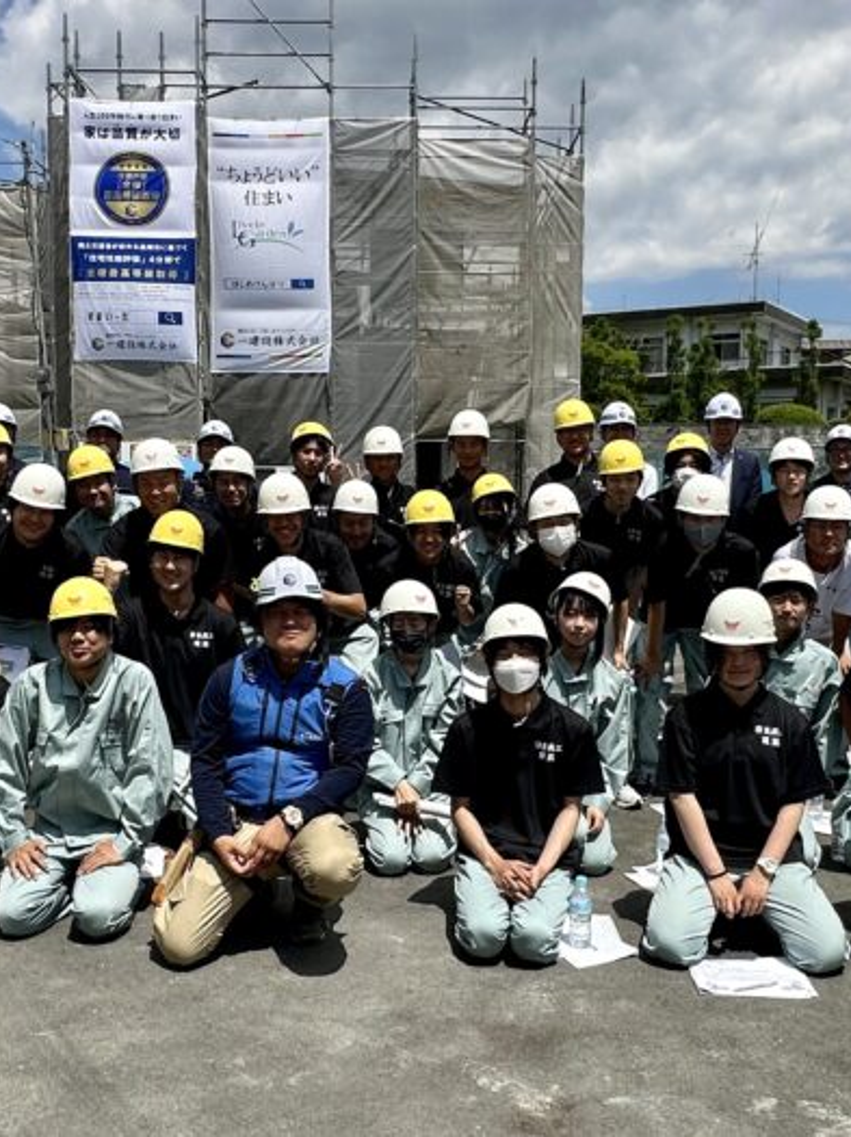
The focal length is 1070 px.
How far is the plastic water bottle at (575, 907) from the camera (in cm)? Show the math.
Edge pixels: (580, 875), (576, 949)
Real span ≈ 29.8 cm
Apparent span = √((580 - 576)² + (949 - 875)²) = 74 px
Distance from the camera = focal length · real span / apparent span = 1070 · 29.8 / 74 = 430.9 cm
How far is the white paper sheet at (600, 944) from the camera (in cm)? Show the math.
Edge pixels: (563, 961), (613, 918)
Real span ≈ 26.1 cm
Apparent span = √((613 - 563)² + (961 - 918)²) = 66 px
Distance from the camera = focal length · real span / apparent span = 1070 · 26.1 / 66 = 423.1 cm
